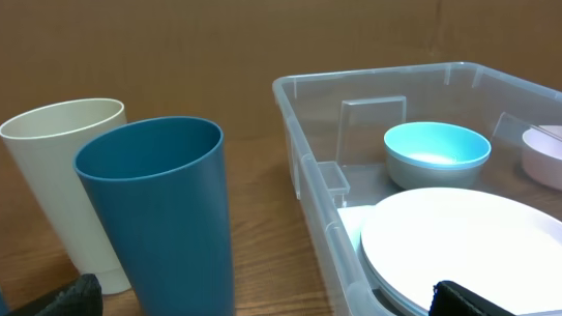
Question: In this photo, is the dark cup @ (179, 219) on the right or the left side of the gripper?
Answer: left

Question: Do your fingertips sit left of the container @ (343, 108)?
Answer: yes

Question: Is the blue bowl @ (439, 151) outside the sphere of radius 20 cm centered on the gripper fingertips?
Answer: yes

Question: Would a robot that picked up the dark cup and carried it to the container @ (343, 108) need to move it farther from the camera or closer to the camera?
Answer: farther

